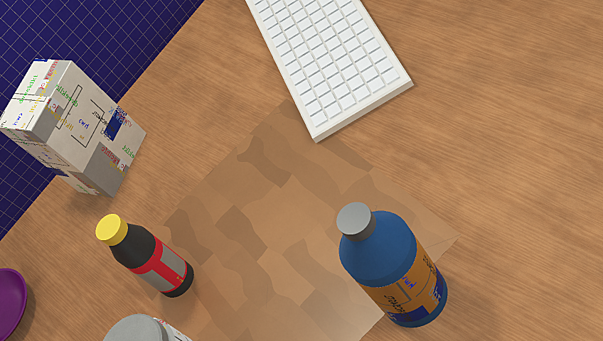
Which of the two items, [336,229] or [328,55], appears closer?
[336,229]

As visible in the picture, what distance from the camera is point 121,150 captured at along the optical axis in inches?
40.46

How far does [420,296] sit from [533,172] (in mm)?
181

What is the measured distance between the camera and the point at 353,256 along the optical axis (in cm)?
67.5

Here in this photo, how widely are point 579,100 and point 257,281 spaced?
0.385 metres

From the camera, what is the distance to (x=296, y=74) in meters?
0.979

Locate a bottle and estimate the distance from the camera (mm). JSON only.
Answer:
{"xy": [390, 265], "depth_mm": 671}

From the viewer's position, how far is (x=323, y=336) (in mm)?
799

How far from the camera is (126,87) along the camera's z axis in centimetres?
137.1

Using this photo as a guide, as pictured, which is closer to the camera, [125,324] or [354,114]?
[125,324]

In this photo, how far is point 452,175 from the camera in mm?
832

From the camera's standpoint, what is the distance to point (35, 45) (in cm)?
122.5

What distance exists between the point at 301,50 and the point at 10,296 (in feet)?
1.565

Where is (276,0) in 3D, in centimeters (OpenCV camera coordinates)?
(-3.2, -22.6, 106.6)

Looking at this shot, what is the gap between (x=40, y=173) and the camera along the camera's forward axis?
1.319 meters

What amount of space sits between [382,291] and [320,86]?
33.1cm

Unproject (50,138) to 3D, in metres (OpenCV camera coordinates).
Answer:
(-0.290, -0.037, 0.931)
